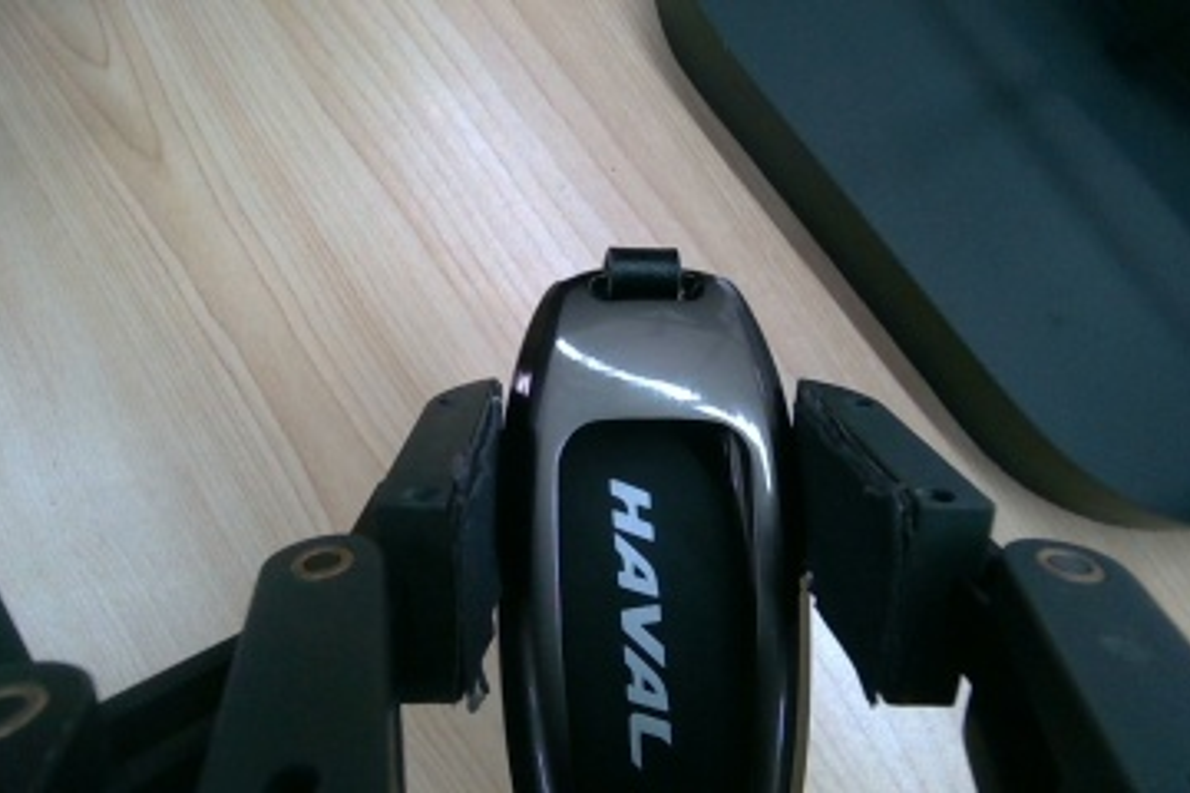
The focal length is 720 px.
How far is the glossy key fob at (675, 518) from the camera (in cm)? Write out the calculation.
Real size ≈ 3.4 cm
Edge pixels: (503, 522), (784, 517)
Size in pixels = √((784 − 503)² + (522 − 517)²) = 281 px
Distance = focal length × real size ÷ size in pixels = 720 × 3.4 ÷ 281 = 8.7 cm
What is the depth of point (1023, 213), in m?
0.245
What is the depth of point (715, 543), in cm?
8.6
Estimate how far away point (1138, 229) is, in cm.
24.6
